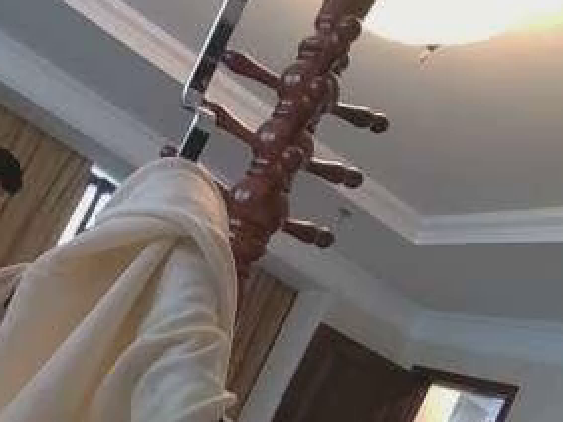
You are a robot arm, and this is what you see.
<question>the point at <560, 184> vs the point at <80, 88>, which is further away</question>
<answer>The point at <80, 88></answer>
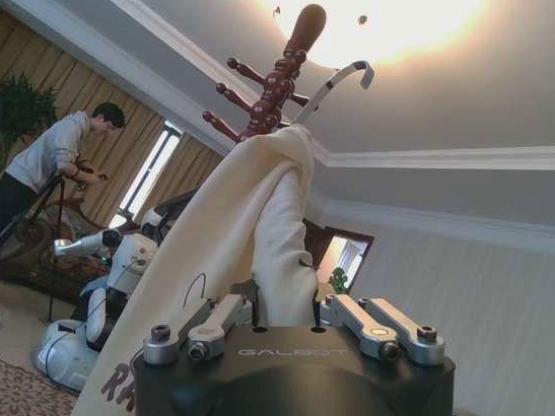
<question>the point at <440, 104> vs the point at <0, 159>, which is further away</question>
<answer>The point at <0, 159></answer>
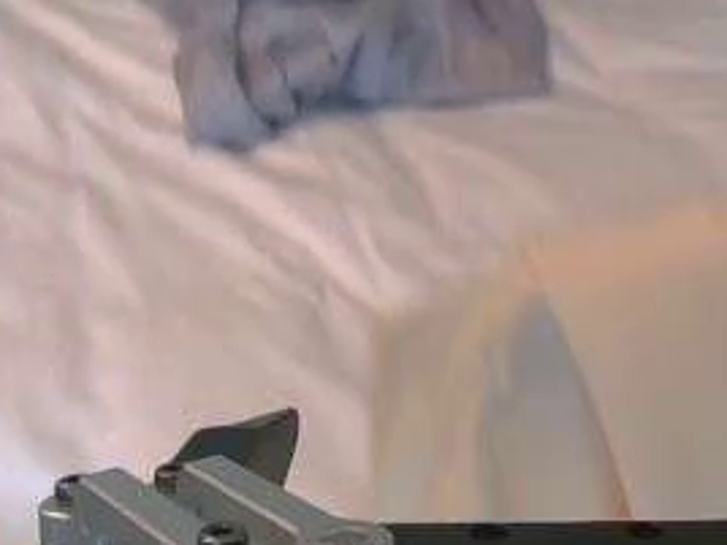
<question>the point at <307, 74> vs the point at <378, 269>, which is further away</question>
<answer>The point at <307, 74></answer>
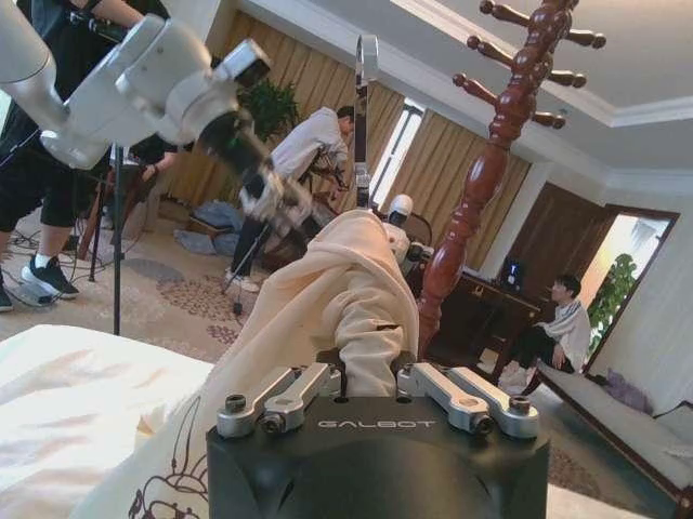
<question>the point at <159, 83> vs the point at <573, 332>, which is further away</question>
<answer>The point at <573, 332></answer>
